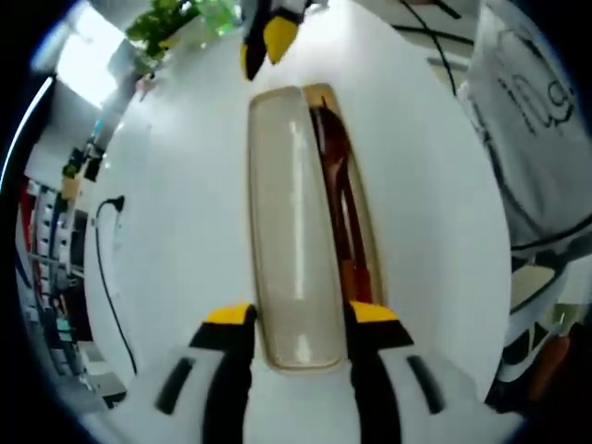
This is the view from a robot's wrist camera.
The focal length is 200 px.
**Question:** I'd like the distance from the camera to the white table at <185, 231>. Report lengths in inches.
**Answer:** Its depth is about 7.7 in.

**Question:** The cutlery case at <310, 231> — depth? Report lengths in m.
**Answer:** 0.125 m from the camera.

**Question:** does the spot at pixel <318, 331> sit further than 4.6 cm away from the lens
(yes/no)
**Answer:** Yes

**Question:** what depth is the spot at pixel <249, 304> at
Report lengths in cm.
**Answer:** Roughly 10.1 cm.

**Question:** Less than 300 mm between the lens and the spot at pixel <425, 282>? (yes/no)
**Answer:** Yes

